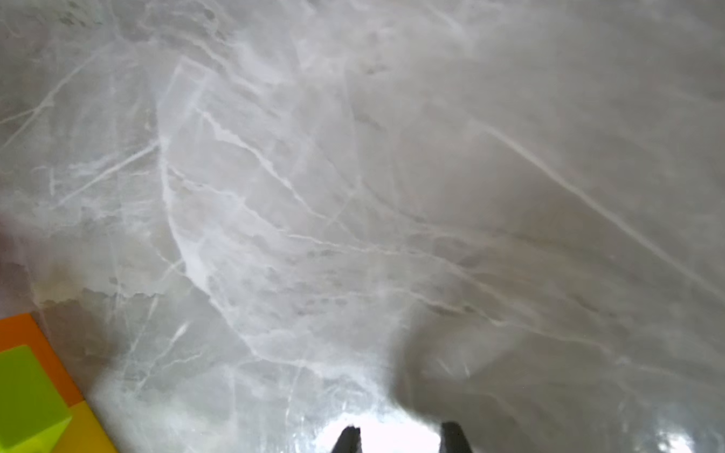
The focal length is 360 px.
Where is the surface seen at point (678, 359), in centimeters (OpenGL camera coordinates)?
(7.2, -2.8, -7.6)

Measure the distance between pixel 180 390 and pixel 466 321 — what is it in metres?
0.115

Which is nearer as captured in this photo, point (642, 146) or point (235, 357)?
point (642, 146)

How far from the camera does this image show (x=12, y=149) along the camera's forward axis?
174 millimetres

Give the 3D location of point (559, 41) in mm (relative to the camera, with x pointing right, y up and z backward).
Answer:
(46, 40, -82)

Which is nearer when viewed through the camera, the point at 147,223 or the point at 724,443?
the point at 724,443

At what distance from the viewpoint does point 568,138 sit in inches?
3.24

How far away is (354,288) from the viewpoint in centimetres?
10.9

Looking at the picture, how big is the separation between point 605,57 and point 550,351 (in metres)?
0.066

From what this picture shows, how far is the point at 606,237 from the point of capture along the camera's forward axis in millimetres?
81

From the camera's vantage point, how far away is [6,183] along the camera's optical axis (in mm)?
178

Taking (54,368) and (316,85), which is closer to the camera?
(316,85)

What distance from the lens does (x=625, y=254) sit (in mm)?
79

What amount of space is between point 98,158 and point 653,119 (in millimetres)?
182

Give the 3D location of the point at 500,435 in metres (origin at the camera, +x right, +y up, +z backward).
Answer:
(0.038, -0.053, -0.094)

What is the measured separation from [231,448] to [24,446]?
63 mm

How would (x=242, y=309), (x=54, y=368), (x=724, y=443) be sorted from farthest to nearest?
(x=54, y=368), (x=242, y=309), (x=724, y=443)

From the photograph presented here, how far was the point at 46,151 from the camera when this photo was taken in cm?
16.4

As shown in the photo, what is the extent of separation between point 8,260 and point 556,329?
0.235 m

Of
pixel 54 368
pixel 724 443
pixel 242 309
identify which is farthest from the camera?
pixel 54 368

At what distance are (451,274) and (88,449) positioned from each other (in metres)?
0.170

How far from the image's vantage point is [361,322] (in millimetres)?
109

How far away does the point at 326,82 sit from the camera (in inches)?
4.22
